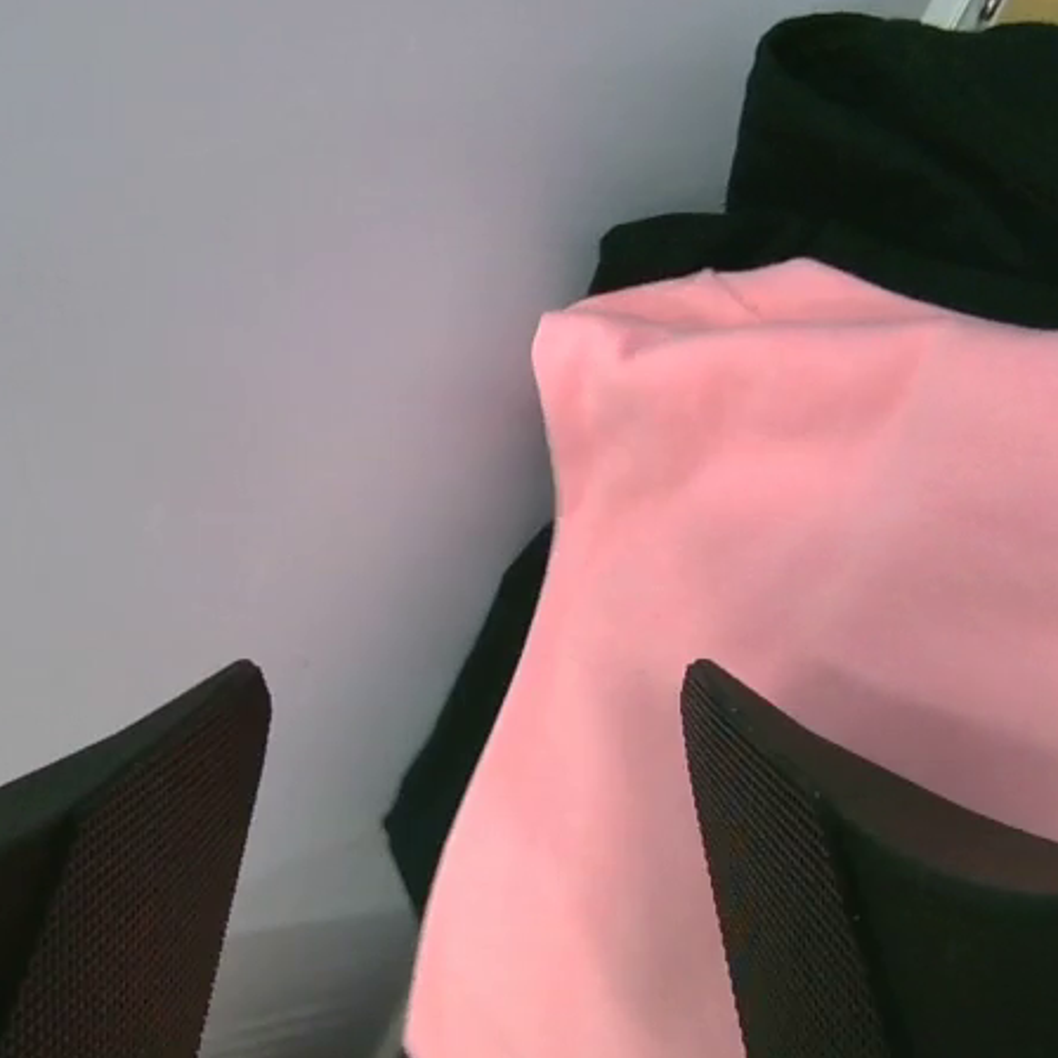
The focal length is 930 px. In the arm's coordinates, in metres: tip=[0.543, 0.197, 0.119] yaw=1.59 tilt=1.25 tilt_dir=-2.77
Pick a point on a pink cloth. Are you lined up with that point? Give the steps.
Pink cloth: at (962, 537)
Going straight down, the gripper lands at: (659, 684)
Offset right in the picture ≈ 0.062 m
Offset up in the picture ≈ 0.017 m
Picture right, in the arm's axes = (cos(yaw), sin(yaw)) = (cos(1.59), sin(1.59)) = (-0.019, 1.000)
Picture up, in the arm's axes = (-sin(yaw), cos(yaw)) = (-1.000, -0.019)
Move = offset right · picture right + offset up · picture up = 0.062 · (-0.019, 1.000) + 0.017 · (-1.000, -0.019) = (-0.018, 0.062) m
Target = tip + move = (0.543, 0.197) + (-0.018, 0.062) = (0.525, 0.259) m
Length of the move = √((-0.018)² + 0.062²) = 0.065 m
Lined up (within 0.02 m)? 0.065 ≥ 0.02, so no
